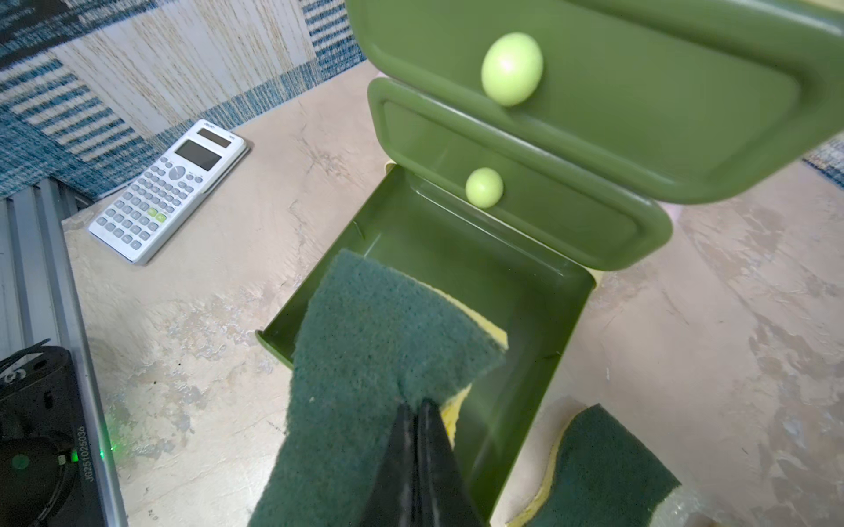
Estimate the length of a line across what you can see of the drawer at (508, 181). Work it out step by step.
Real size ~ 19.6 cm
Edges: (373, 118), (654, 249)
Size in the image = sqrt((654 - 373)**2 + (249 - 118)**2) = 310 px
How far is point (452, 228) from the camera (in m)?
0.308
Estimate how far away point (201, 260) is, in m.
0.314
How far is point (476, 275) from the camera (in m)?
0.288
